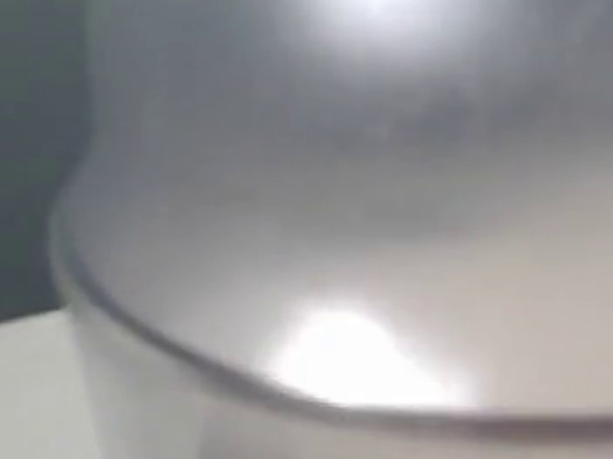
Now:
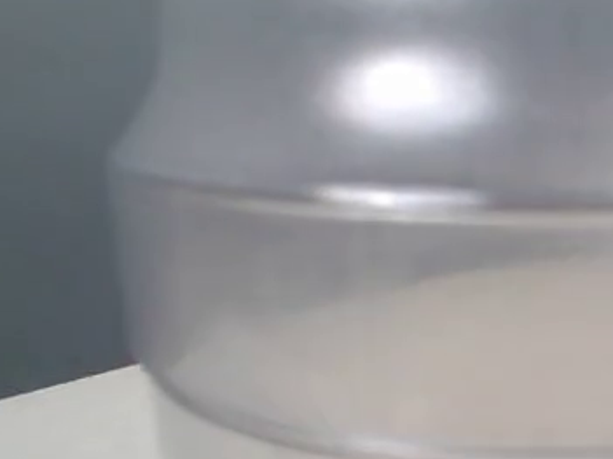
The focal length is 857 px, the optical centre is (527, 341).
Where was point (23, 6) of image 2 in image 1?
out of view
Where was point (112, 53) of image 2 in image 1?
out of view
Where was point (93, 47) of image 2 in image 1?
out of view
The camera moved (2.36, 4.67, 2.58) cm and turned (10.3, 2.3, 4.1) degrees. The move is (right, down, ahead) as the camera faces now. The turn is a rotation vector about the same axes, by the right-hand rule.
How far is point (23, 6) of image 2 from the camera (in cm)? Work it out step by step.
Same point in image 1: out of view, so can't triangulate
Estimated depth ≈ 65.4 cm
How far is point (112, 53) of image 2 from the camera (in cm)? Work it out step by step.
Same point in image 1: out of view, so can't triangulate
Estimated depth ≈ 70.2 cm
